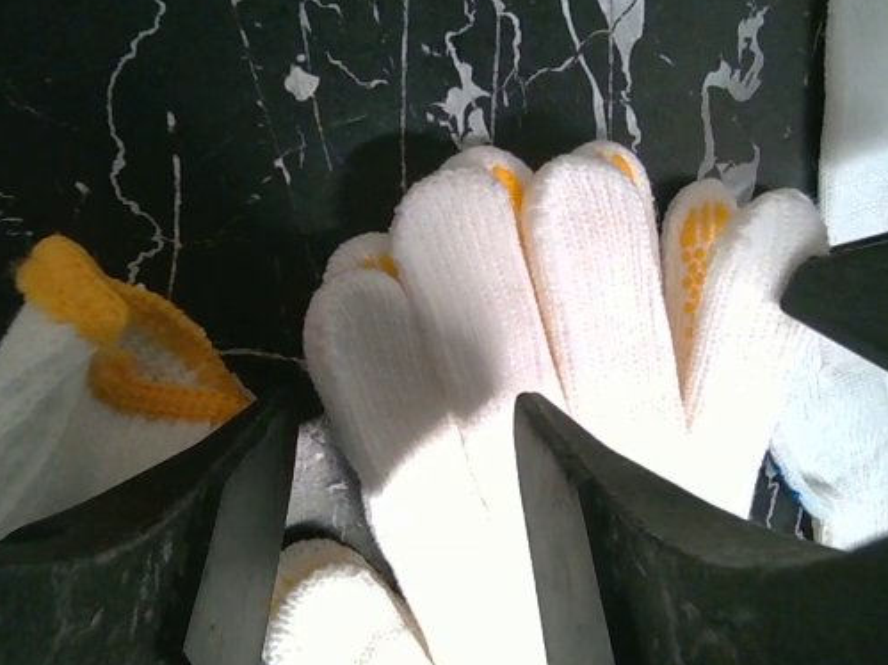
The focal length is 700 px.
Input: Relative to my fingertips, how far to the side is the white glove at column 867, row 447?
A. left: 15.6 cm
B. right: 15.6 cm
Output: B.
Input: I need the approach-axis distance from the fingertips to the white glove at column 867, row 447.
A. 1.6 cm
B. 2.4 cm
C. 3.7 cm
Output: C.
